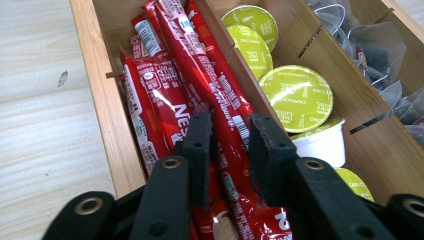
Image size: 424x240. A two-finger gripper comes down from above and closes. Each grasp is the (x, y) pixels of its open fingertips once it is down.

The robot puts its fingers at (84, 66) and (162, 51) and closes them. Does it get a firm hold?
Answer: Yes

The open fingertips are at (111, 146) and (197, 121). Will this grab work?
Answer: No

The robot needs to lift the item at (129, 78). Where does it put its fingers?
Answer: [[104, 85], [157, 74]]

